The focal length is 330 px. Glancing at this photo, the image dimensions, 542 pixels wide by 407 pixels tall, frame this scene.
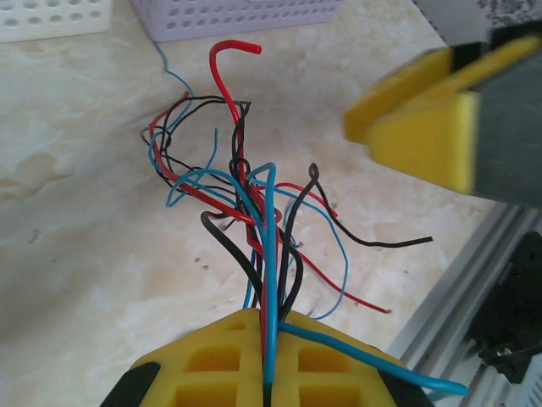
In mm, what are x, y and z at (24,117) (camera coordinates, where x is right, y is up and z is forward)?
(-177, 65, 242)

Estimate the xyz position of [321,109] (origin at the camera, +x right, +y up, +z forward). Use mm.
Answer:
(61, 106, 365)

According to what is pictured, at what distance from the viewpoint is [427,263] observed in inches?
13.74

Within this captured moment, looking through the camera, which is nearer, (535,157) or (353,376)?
(353,376)

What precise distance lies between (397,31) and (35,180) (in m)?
0.49

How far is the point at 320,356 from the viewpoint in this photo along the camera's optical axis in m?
0.07

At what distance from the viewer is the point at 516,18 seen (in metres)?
0.51

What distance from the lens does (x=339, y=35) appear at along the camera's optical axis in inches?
16.69

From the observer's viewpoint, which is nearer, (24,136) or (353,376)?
(353,376)

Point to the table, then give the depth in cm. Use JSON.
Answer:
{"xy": [77, 255], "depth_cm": 22.6}

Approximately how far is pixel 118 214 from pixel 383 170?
275 mm

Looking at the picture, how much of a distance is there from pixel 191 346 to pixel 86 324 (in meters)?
0.18

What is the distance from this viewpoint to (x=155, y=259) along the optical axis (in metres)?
0.24

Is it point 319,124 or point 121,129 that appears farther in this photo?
point 319,124

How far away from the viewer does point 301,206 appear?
311 millimetres

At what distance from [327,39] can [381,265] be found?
28.2 cm

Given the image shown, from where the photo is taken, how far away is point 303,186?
12.63 inches

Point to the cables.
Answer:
[246, 213]

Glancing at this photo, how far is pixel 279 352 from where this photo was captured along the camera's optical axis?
6.9cm
